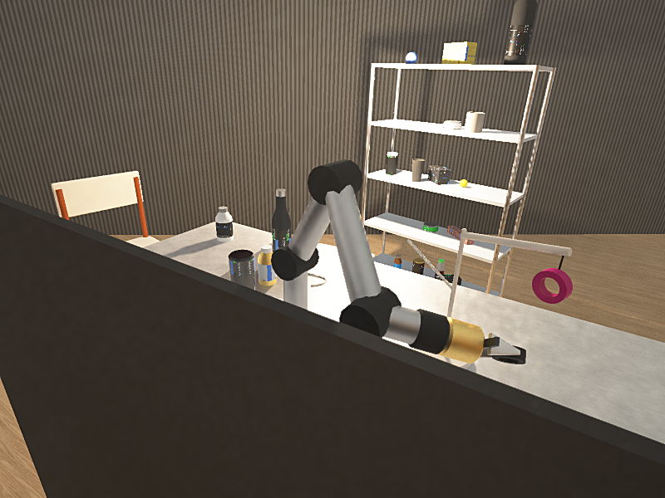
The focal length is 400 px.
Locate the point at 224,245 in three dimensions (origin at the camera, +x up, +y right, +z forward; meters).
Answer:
(0.013, -0.372, 1.365)

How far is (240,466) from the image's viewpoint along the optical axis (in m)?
0.53

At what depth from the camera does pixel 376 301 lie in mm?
589

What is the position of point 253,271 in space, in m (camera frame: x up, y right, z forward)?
(-0.059, -0.203, 1.019)

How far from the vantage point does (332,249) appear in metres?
1.36

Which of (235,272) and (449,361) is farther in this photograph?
(235,272)

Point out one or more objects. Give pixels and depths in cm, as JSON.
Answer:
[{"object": "bottle", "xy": [265, 266], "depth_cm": 109.0}, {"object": "can", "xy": [243, 268], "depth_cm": 99.4}]

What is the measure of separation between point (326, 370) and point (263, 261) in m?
0.73

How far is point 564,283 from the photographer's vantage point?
1.951 ft

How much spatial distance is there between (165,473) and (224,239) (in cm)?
83.2

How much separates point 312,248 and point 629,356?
73.9 centimetres

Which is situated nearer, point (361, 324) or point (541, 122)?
point (361, 324)

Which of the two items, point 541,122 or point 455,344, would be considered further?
point 541,122

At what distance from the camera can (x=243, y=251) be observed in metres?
1.03

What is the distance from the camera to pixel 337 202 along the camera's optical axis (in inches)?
26.48

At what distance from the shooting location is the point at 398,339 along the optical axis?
0.60 meters

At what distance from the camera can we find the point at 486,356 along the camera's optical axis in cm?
65.5

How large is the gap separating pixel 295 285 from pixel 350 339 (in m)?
0.49
